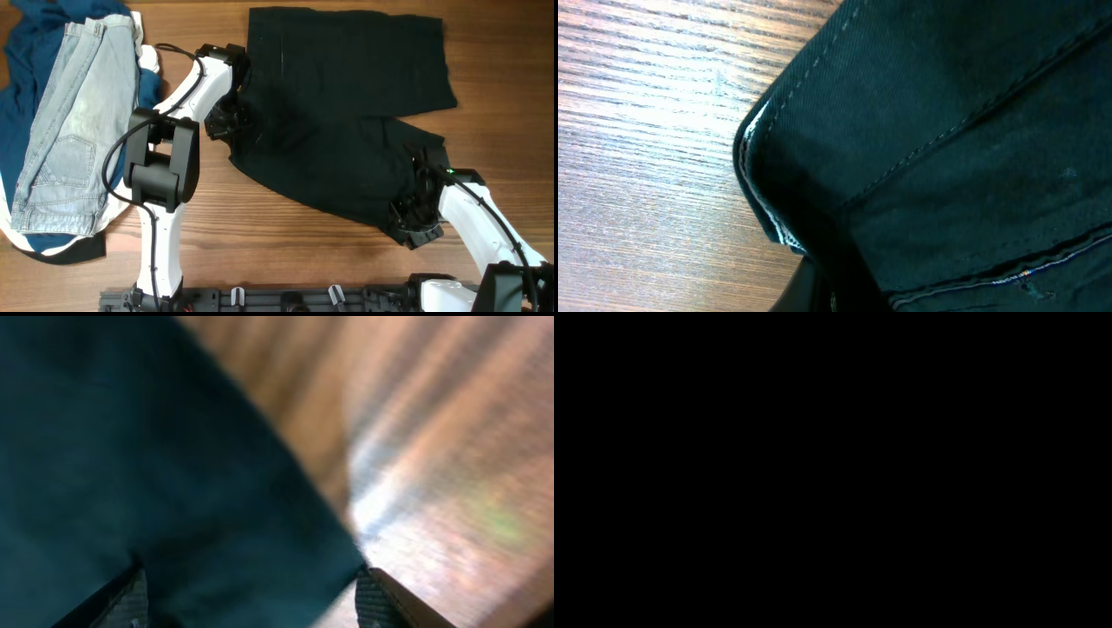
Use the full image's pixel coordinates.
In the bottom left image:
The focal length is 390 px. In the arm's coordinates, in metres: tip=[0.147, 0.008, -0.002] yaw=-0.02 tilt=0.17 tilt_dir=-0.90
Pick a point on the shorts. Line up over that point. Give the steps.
Shorts: at (39, 442)
Going straight down, the gripper lands at: (257, 557)
Error right in the image ≈ -0.044 m
Error up in the image ≈ 0.038 m
Image right, in the arm's axes = (cos(yaw), sin(yaw)) = (cos(-0.02), sin(-0.02)) = (1.000, -0.020)
Image up, in the arm's axes = (-sin(yaw), cos(yaw)) = (0.020, 1.000)
Move = error right · image right + error up · image up = -0.044 · (1.000, -0.020) + 0.038 · (0.020, 1.000) = (-0.043, 0.039) m
Target = tip + move = (0.147, 0.008) + (-0.043, 0.039) = (0.104, 0.047) m
Length of the move = √((-0.043)² + 0.039²) = 0.058 m
Lined up to begin with (within 0.02 m)? 0.058 ≥ 0.02, so no
